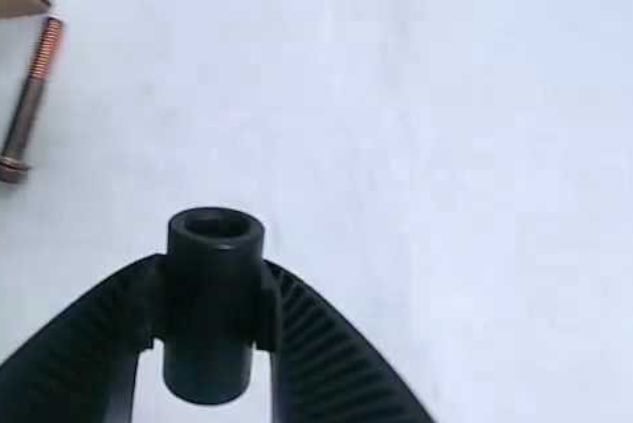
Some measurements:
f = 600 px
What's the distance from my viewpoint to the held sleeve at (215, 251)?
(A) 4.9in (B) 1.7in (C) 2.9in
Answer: A
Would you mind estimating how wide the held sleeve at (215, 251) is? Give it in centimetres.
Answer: 2.6cm
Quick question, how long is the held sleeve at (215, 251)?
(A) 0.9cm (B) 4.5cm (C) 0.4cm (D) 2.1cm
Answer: B
